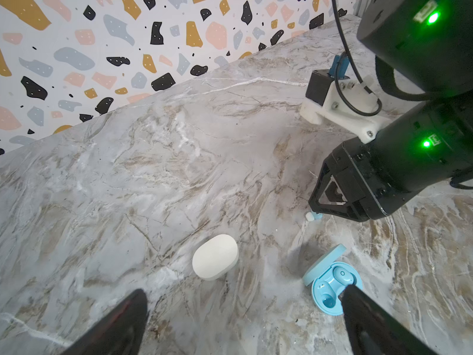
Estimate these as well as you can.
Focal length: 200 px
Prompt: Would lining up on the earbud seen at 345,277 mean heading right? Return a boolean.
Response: true

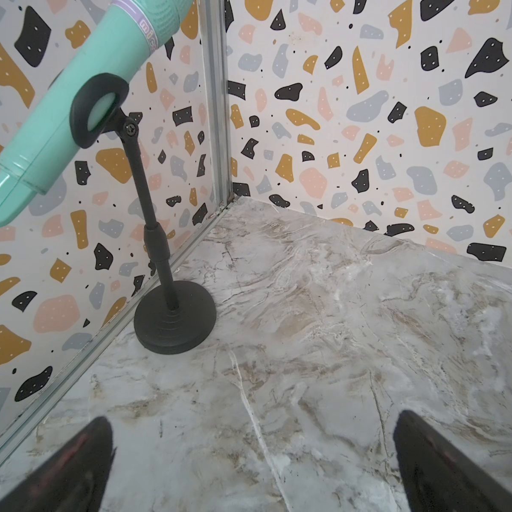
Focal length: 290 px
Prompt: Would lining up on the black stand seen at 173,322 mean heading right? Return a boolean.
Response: false

